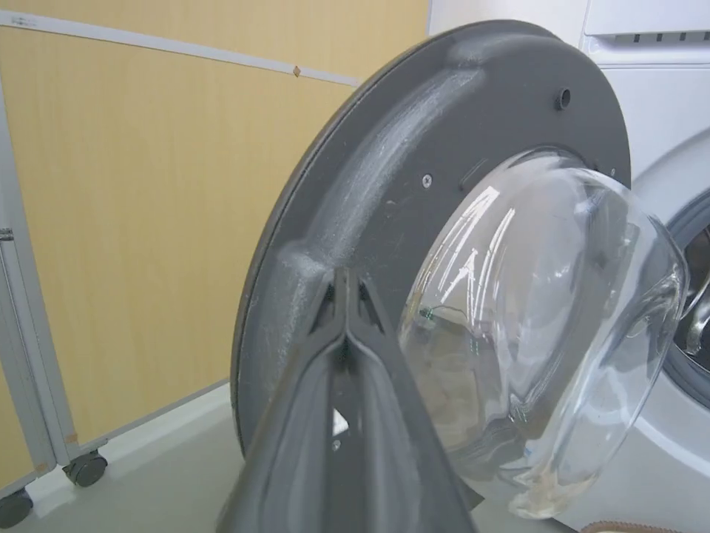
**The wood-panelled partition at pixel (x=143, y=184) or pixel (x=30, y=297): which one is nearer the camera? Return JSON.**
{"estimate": "pixel (x=30, y=297)"}

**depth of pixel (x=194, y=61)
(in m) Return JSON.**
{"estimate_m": 0.660}

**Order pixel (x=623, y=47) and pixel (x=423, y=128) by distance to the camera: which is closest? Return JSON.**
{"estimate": "pixel (x=423, y=128)"}

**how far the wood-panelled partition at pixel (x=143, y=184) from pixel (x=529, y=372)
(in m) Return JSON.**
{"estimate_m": 0.676}

